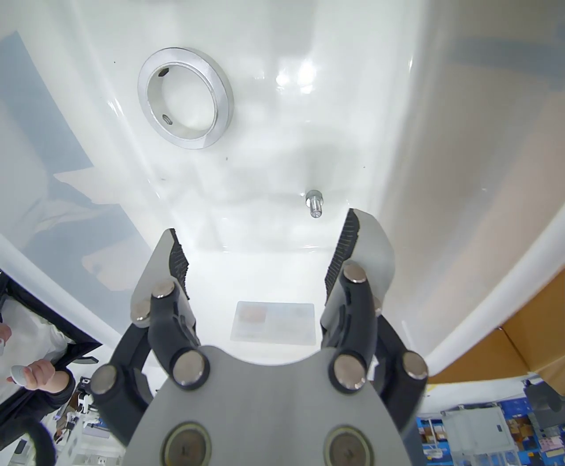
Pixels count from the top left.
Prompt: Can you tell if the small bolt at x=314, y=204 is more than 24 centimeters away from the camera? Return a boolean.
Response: false

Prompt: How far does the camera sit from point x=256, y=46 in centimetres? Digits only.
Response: 10.4

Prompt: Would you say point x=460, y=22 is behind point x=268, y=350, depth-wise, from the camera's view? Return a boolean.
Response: false

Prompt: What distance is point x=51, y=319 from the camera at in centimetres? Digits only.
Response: 73.8

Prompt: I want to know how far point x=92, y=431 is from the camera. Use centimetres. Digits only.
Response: 381.1

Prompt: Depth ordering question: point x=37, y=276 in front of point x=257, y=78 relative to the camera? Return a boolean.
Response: true

